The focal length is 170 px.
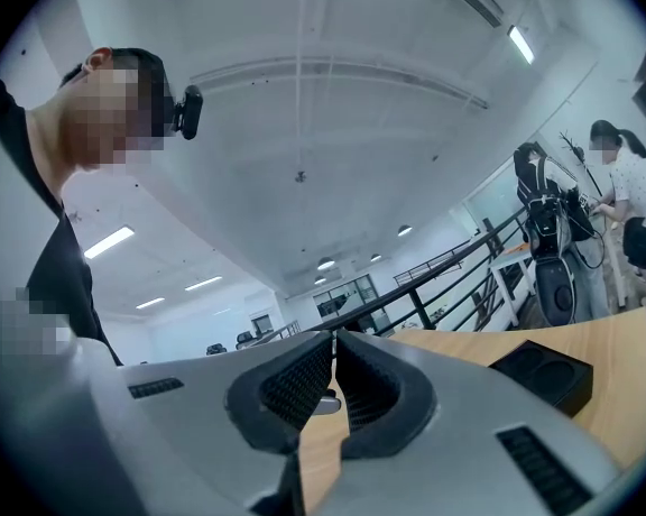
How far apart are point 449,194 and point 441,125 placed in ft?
7.949

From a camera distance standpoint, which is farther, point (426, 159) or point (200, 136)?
point (426, 159)

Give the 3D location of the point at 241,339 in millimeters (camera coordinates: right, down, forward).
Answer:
(-1657, 1660, 3135)

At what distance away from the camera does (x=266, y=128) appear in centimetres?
200.6

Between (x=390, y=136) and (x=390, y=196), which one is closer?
(x=390, y=136)

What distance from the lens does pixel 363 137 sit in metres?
2.716

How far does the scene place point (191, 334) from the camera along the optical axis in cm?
489.4

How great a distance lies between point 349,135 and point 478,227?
5955 millimetres

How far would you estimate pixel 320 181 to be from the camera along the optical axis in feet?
11.470

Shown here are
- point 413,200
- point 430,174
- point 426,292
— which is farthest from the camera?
point 426,292

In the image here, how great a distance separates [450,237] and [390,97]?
5.187 meters

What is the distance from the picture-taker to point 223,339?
5.018 m

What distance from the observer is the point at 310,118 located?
6.833 feet

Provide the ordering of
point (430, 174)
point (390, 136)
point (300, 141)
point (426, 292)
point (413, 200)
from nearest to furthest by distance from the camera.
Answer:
point (300, 141) < point (390, 136) < point (430, 174) < point (413, 200) < point (426, 292)

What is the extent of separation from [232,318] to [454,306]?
6083mm

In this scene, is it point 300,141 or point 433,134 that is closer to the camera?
point 300,141

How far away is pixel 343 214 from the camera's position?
5.227 m

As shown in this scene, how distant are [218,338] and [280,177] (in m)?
5.417

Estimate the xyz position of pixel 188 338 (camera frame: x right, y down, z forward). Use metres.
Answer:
(-4.693, 2.842, 4.840)

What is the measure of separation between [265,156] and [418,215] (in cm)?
585.2

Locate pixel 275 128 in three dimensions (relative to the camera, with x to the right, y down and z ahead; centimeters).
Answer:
(-72.7, -188.6, 206.3)

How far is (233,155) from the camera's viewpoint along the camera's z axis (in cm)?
219.9

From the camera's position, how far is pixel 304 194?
3733 mm
